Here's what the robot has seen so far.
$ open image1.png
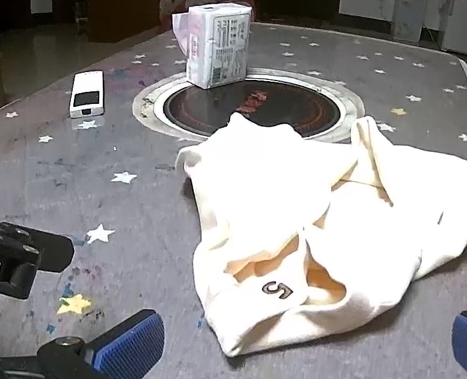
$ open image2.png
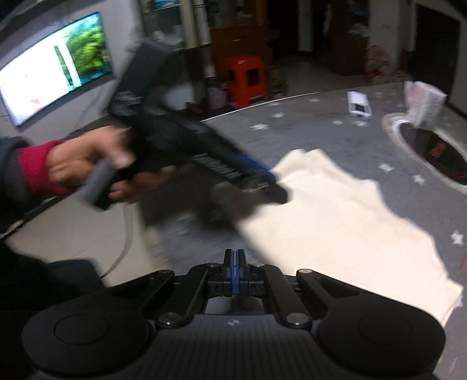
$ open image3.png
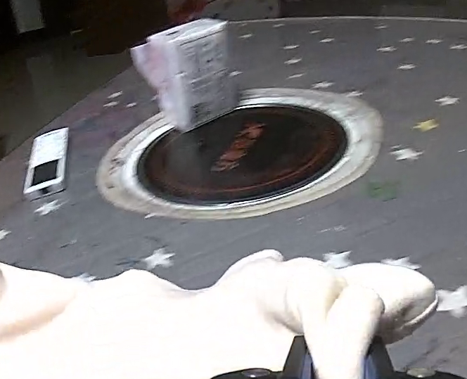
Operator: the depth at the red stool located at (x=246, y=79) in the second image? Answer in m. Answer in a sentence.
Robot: The z-distance from the camera to the red stool located at (x=246, y=79) in the second image is 1.807 metres.
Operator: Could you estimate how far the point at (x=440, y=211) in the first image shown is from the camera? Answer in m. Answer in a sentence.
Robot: The camera depth at the point at (x=440, y=211) in the first image shown is 0.321 metres.
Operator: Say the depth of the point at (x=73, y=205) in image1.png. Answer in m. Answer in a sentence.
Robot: The point at (x=73, y=205) in image1.png lies at roughly 0.385 metres from the camera.
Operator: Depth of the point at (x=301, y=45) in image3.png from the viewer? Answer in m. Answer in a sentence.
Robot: The distance between the lens and the point at (x=301, y=45) in image3.png is 0.898 metres.
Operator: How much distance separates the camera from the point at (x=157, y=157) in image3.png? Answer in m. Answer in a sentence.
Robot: The z-distance from the camera to the point at (x=157, y=157) in image3.png is 0.600 metres.
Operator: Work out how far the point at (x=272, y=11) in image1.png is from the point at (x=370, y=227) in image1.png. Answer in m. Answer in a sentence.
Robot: Between the point at (x=272, y=11) in image1.png and the point at (x=370, y=227) in image1.png, the distance is 4.879 metres.
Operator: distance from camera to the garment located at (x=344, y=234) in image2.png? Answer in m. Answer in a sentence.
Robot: The range from the camera to the garment located at (x=344, y=234) in image2.png is 0.205 metres.
